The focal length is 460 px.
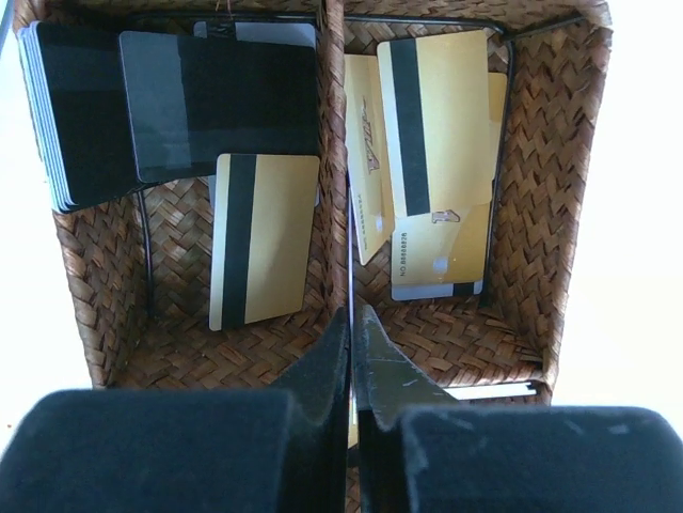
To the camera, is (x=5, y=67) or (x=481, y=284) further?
(x=481, y=284)

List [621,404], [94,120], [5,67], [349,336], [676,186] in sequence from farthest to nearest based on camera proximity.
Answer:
[676,186], [5,67], [94,120], [349,336], [621,404]

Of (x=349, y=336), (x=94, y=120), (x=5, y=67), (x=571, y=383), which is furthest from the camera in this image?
(x=571, y=383)

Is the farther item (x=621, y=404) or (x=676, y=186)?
(x=676, y=186)

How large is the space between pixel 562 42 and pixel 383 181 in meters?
0.10

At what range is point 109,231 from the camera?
19.5cm

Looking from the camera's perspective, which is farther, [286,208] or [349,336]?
[286,208]

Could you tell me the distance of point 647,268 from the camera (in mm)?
280

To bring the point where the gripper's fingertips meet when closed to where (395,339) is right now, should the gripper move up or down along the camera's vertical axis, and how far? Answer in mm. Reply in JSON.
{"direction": "down", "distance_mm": 22}

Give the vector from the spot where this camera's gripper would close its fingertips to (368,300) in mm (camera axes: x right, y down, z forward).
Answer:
(11, 6, 111)

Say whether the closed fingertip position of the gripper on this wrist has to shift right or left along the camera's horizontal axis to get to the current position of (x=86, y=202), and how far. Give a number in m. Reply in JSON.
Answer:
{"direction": "left", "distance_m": 0.089}

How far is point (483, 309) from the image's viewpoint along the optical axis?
26.3 cm

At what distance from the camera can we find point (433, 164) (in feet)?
0.78

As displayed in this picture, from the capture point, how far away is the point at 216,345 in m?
0.22

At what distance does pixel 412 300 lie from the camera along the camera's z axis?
26.4 cm

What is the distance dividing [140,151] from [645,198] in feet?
0.89

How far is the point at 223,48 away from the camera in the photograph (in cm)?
18.8

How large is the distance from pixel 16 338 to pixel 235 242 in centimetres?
13.5

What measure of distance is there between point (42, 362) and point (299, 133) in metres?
0.19

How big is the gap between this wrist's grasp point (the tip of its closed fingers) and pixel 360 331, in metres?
0.03

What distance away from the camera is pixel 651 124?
0.25 m

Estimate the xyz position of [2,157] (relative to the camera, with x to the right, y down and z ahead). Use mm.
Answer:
(-158, -46, 217)

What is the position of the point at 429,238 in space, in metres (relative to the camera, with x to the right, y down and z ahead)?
(0.048, -0.010, 0.251)

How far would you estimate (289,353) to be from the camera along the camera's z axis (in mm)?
219

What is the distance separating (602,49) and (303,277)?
167mm

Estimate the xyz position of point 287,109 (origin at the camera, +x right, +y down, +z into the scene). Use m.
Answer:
(-0.025, -0.067, 0.211)

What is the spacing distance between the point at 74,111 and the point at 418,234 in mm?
166
